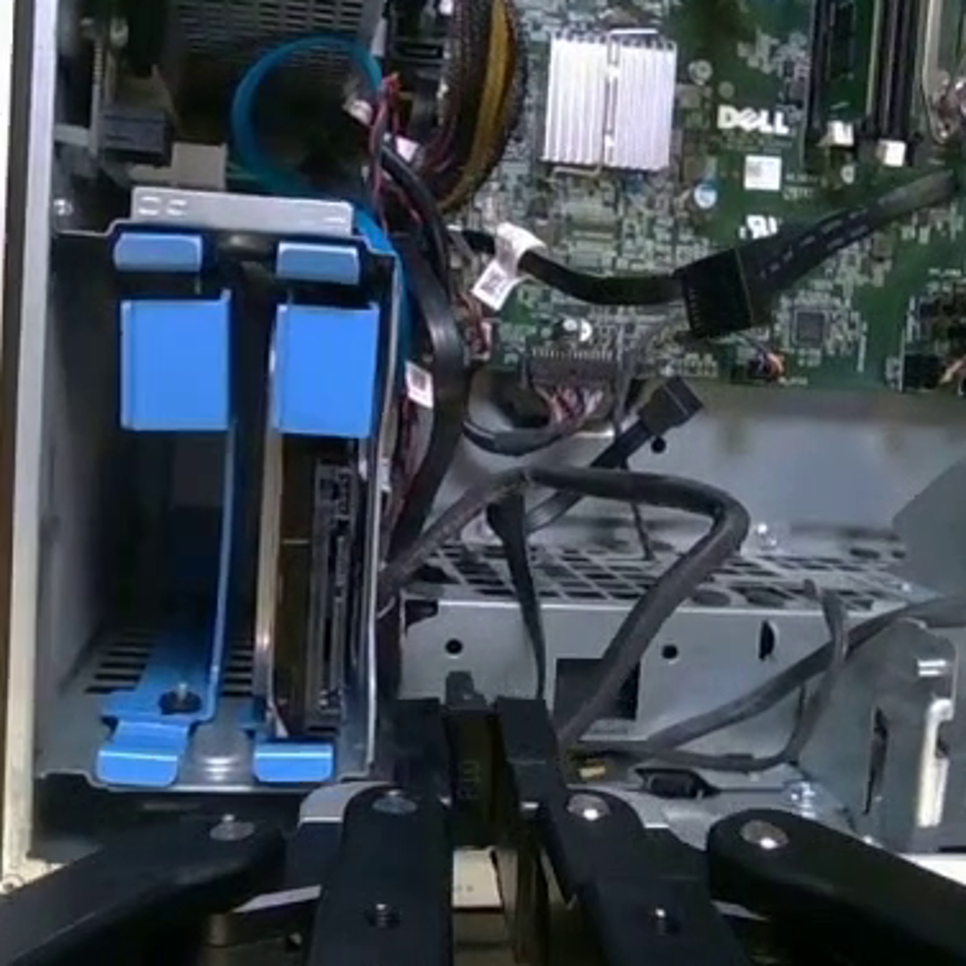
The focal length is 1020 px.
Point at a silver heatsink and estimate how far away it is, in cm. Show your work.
Location: (608, 96)
Opposite edges: (604, 169), (614, 36)
Size in pixels = √((614 − 604)² + (169 − 36)²) = 133 px
Real size ≈ 4.4 cm
Depth = focal length × real size ÷ size in pixels = 1020 × 4.4 ÷ 133 = 33.7 cm
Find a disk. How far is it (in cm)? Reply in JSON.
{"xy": [311, 564], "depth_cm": 21.4}
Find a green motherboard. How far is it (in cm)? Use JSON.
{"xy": [769, 67], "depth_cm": 35.0}
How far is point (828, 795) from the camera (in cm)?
26.1
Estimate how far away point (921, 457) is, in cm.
38.2
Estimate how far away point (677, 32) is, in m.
0.346
